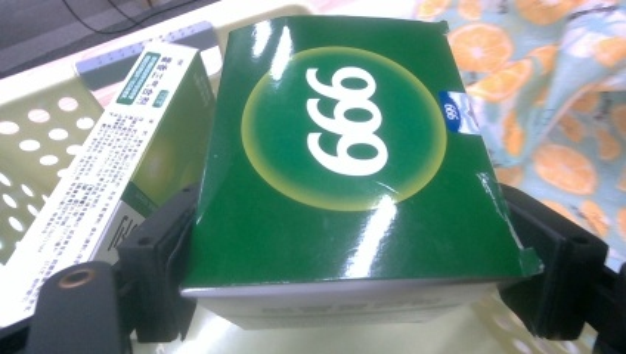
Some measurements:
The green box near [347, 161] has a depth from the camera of 0.07 m.
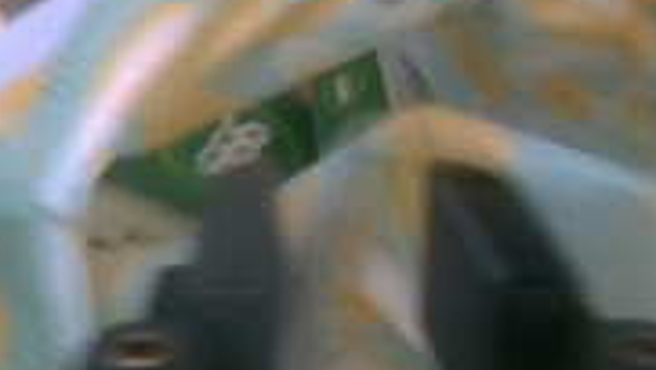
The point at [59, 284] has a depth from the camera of 0.14 m.
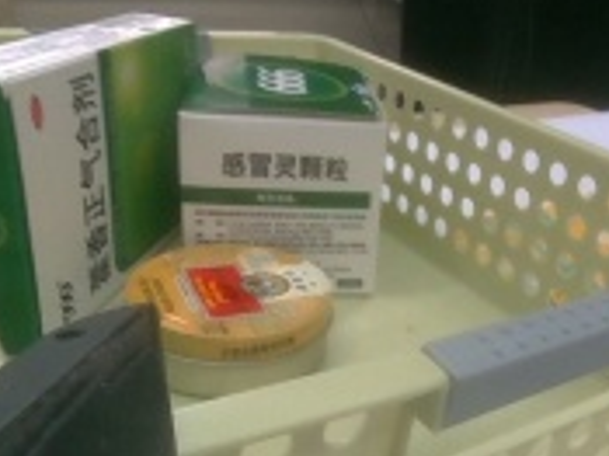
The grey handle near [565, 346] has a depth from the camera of 0.14 m.
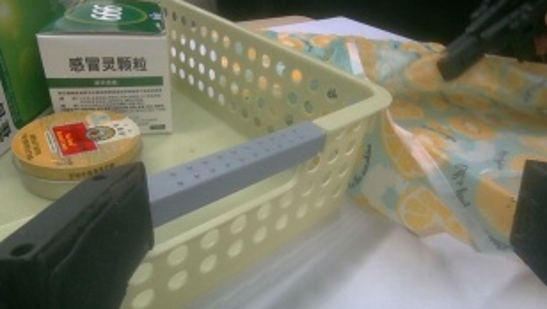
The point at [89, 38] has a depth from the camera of 0.25 m.
